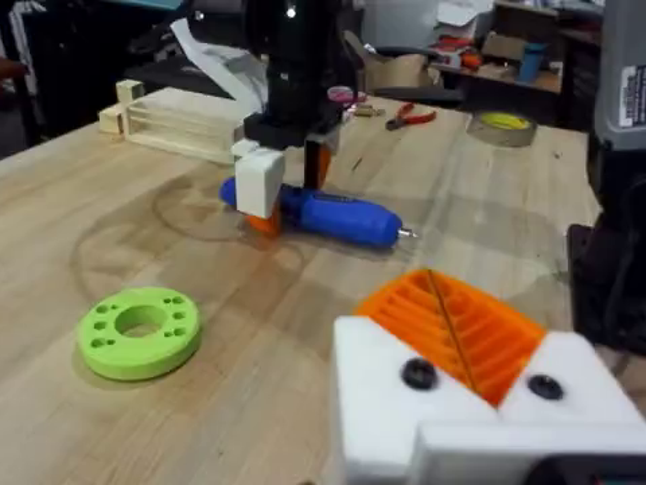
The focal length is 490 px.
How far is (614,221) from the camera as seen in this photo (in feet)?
1.385

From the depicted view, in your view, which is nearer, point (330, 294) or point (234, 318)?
point (234, 318)

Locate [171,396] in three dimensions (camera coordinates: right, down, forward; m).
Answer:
(-0.106, 0.108, 0.339)

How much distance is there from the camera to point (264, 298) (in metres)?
0.437

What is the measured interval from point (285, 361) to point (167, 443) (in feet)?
0.339

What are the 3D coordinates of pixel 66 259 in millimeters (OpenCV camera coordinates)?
(-246, 16, 464)

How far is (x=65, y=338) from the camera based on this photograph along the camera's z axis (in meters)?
0.378

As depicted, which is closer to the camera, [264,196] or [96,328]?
[96,328]

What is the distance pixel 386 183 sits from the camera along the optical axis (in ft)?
2.145

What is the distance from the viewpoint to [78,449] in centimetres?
30.0

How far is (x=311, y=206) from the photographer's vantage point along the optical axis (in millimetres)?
511

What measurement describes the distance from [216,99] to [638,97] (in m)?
0.554

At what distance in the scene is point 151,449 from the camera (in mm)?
305

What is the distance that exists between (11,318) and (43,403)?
0.103 m

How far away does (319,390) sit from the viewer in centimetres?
35.5

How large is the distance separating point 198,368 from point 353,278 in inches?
6.85

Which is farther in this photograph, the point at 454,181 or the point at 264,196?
the point at 454,181

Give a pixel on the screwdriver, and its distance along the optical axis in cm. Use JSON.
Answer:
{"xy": [335, 214], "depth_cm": 50.2}
